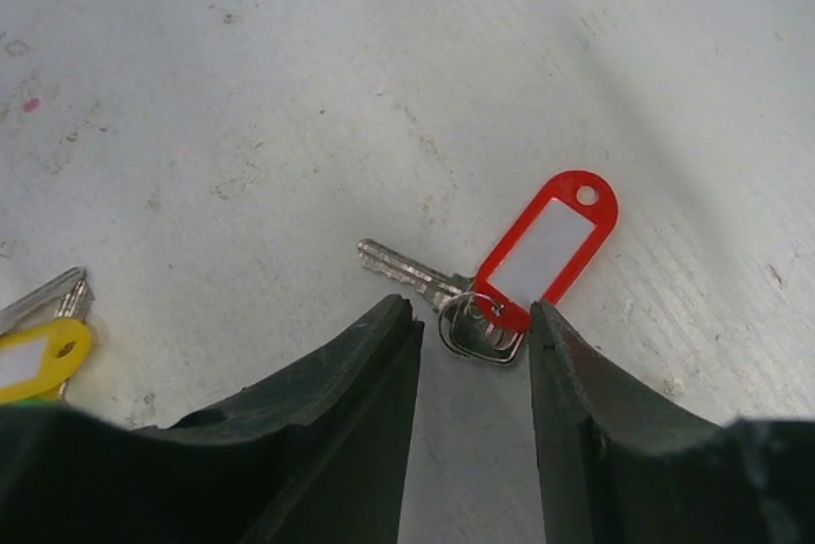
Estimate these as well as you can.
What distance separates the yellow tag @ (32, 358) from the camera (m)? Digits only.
0.167

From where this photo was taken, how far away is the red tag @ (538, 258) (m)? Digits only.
0.162

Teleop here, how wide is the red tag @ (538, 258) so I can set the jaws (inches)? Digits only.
0.9

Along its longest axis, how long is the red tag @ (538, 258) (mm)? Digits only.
49

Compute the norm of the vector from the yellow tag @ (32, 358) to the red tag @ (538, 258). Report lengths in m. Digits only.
0.146

